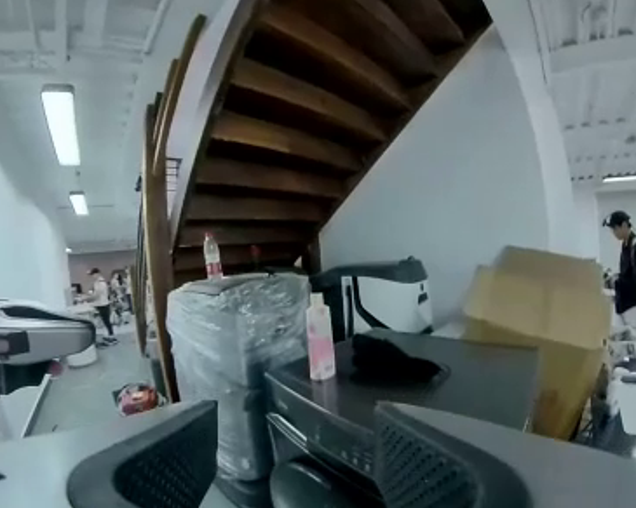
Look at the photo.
est. distance point (x=495, y=108) to point (x=293, y=291) (centimetres): 160.9
point (x=211, y=124) minus point (x=520, y=312) depth (centimetres): 22.6
distance point (x=485, y=187) to point (x=211, y=124) (centimetres): 155.7
point (x=293, y=291) distance from viewpoint (centimetres): 115.3
point (x=101, y=73) z distance from camera (centimetres): 131.2
